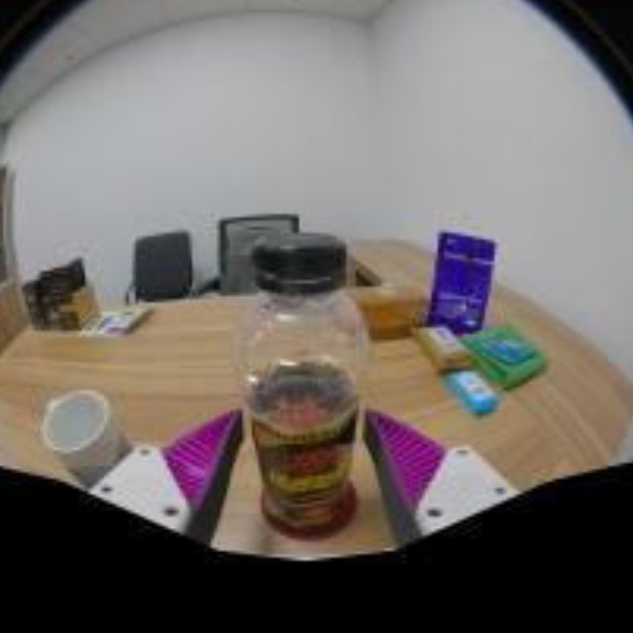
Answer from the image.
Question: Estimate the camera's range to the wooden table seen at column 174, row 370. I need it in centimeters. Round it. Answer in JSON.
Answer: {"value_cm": 39}

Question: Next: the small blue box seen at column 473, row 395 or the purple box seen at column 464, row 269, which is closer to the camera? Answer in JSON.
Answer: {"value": "small blue box"}

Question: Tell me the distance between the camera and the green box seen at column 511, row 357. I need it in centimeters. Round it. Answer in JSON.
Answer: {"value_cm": 36}

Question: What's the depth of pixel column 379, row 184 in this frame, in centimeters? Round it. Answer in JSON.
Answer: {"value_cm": 170}

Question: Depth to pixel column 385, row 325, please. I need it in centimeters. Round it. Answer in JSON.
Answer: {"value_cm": 48}

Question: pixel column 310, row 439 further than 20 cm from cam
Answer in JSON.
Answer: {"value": false}

